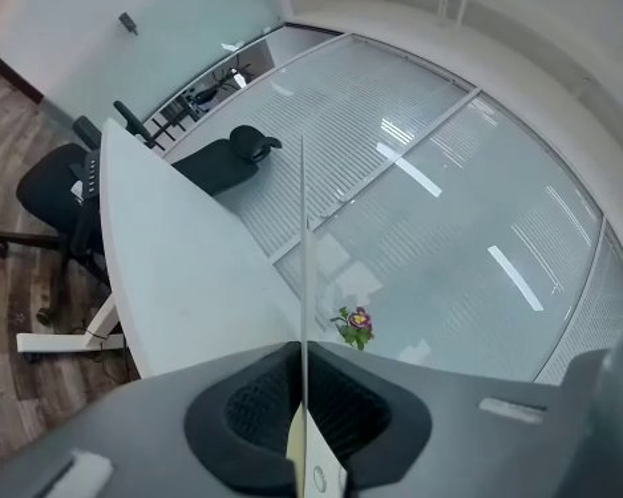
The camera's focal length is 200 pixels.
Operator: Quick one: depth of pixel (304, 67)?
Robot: I'd say 109.0 cm.
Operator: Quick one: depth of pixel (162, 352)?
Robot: I'd say 12.9 cm.
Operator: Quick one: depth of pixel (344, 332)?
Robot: I'd say 47.1 cm.
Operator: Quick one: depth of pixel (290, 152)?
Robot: I'd say 90.1 cm.
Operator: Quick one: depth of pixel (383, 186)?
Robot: I'd say 77.4 cm.
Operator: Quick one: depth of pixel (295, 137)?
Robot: I'd say 92.0 cm.
